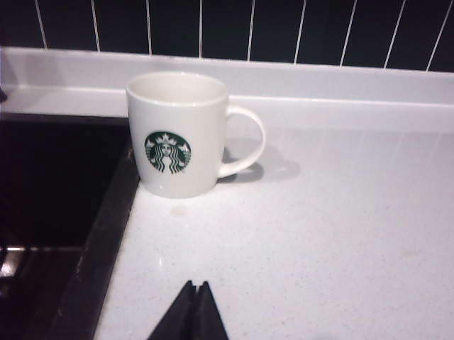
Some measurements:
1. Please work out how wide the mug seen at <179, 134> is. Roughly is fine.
0.11 m.
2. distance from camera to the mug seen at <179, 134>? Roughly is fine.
0.26 m.
